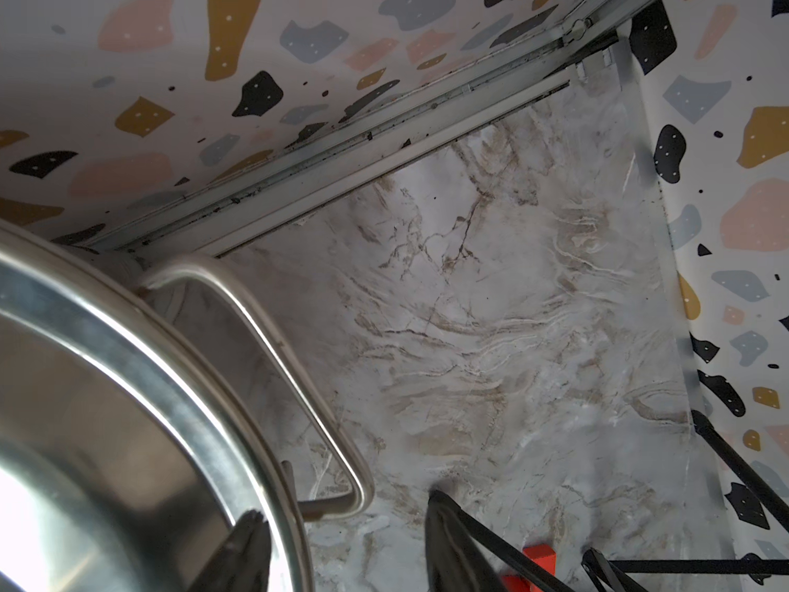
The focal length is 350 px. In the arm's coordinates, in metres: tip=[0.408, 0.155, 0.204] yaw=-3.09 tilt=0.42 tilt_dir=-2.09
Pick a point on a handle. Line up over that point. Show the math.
Handle: pixel (193, 266)
Where the gripper would land: (293, 364)
Gap right in the image: about -0.039 m
Gap up in the image: about 0.066 m
Image right, in the arm's axes = (cos(yaw), sin(yaw)) = (cos(-3.09), sin(-3.09)) = (-0.999, -0.052)
Image up, in the arm's axes = (-sin(yaw), cos(yaw)) = (0.052, -0.999)
Move = gap right * image right + gap up * image up = -0.039 * (-0.999, -0.052) + 0.066 * (0.052, -0.999) = (0.042, -0.064) m
New position = tip + move = (0.408, 0.155) + (0.042, -0.064) = (0.450, 0.091) m
Length of the move = sqrt(0.042^2 + (-0.064)^2) = 0.077 m
Already lined up (within 0.02 m)? 0.077 >= 0.02, so no
